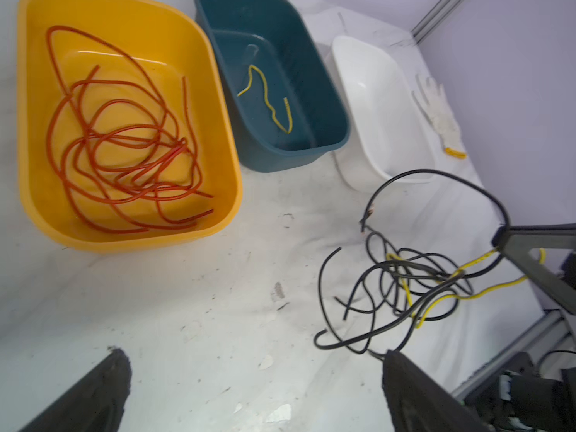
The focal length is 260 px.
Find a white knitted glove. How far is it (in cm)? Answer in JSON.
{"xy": [435, 108], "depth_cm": 61.3}
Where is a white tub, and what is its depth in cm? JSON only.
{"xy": [386, 148], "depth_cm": 47.7}
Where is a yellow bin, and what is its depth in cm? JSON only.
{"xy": [138, 24], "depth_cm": 28.5}
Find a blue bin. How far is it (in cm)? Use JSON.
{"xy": [252, 24], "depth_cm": 39.8}
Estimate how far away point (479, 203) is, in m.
0.567
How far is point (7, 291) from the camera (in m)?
0.204
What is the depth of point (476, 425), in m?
0.062
